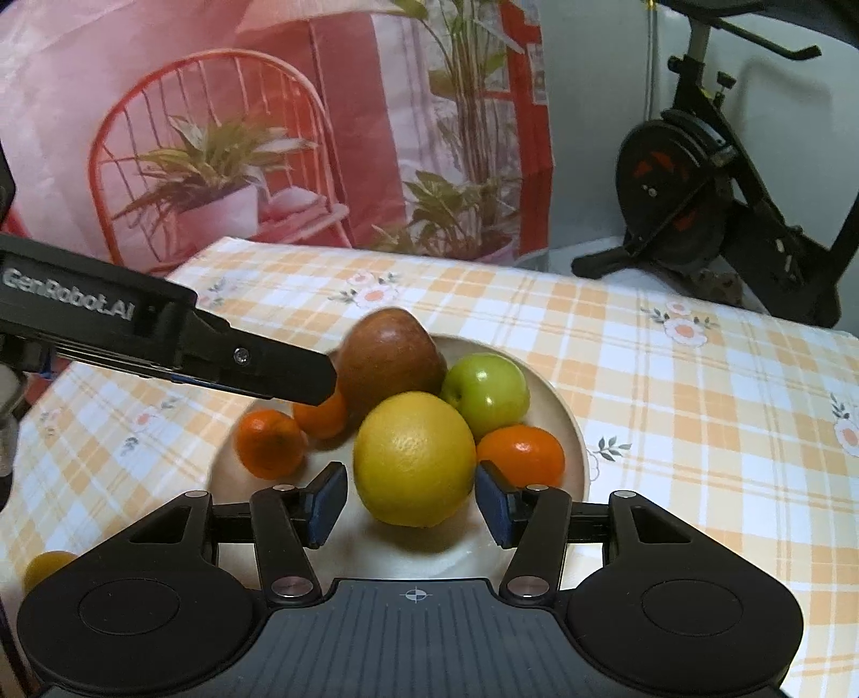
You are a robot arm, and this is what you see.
Q: I'm wondering whether the yellow fruit at [413, 456] is less wide than 2.1 cm. Reply YES or NO.
A: NO
Q: I need to know which is nearer the camera, the yellow fruit at [413, 456] or the green apple.
A: the yellow fruit
Q: I want to know how far the fruit bowl is from the camera. I need it in cm.
A: 18.1 cm
